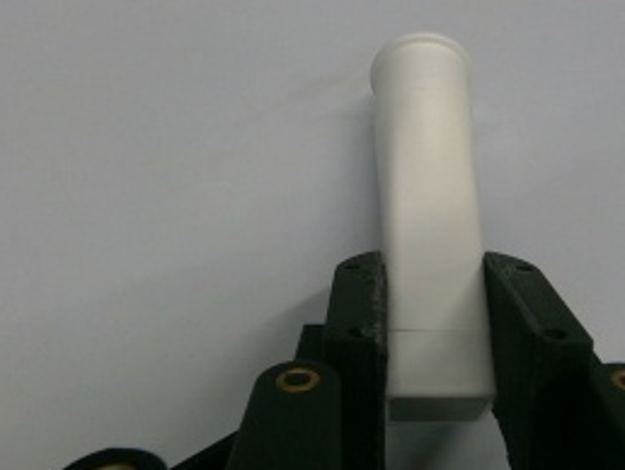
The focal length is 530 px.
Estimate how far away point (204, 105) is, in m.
0.157
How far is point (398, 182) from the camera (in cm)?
10.5
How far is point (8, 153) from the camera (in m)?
0.146
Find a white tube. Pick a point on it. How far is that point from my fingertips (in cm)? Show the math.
Where the fingertips would meet: at (432, 296), depth: about 11.4 cm
White tube: at (439, 340), depth: about 9.3 cm
Ahead = object depth - fingertip depth = 9.3 - 11.4 = -2.1 cm
Right of the fingertips: about 0.0 cm
Down from the fingertips: about 0.6 cm
Distance = sqrt(ahead^2 + right^2 + down^2) = sqrt((-2.1)^2 + 0.0^2 + 0.6^2) = 2.2 cm
